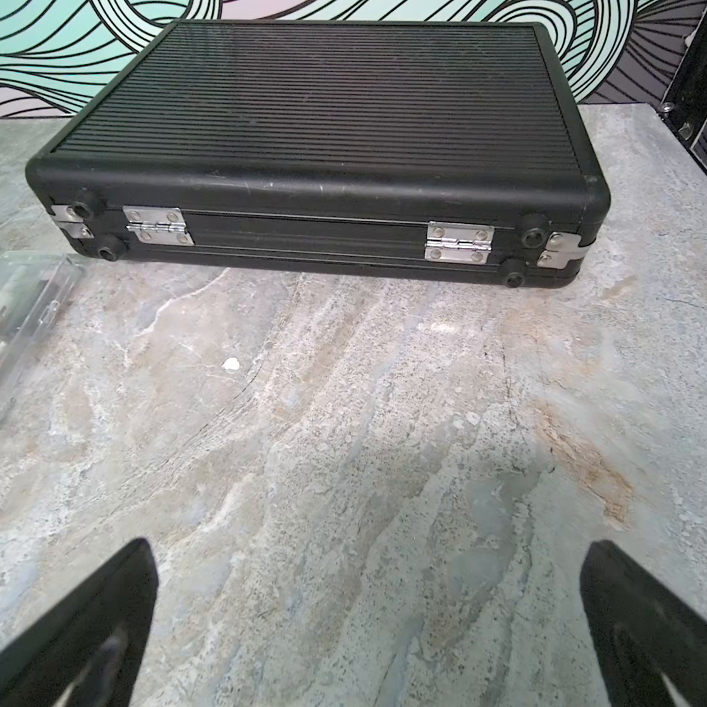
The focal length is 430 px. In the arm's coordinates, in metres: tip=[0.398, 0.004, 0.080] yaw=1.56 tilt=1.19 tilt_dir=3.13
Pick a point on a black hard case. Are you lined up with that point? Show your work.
Black hard case: pixel (316, 145)
Where the gripper would land, going straight down: (364, 627)
Gap right in the picture ≈ -0.028 m
Gap up in the picture ≈ 0.199 m
Picture right, in the arm's axes = (cos(yaw), sin(yaw)) = (cos(1.56), sin(1.56)) = (0.011, 1.000)
Picture up, in the arm's axes = (-sin(yaw), cos(yaw)) = (-1.000, 0.011)
Move = gap right · picture right + gap up · picture up = -0.028 · (0.011, 1.000) + 0.199 · (-1.000, 0.011) = (-0.199, -0.026) m
Goal = tip + move = (0.398, 0.004) + (-0.199, -0.026) = (0.199, -0.022) m
Length of the move = √((-0.199)² + (-0.026)²) = 0.201 m
Lined up (within 0.02 m)? 0.201 ≥ 0.02, so no
